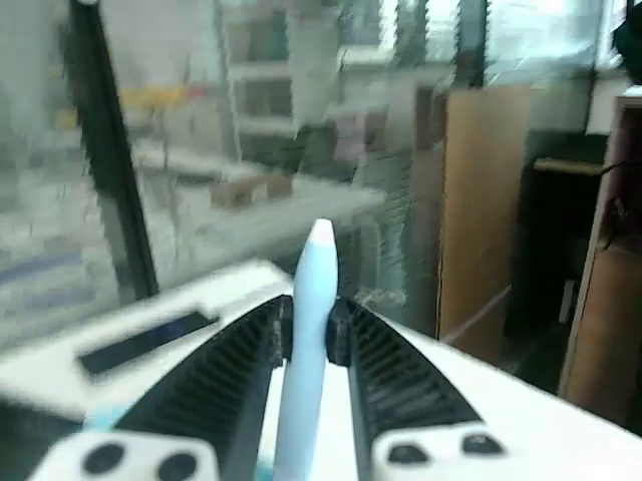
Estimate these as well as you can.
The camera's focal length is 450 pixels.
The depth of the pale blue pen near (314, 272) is 5.2in.
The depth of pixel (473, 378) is 19.3in.
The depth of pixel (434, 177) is 43.2in.
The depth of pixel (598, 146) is 59.6in.
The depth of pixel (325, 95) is 32.3in.
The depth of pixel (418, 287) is 45.8in.
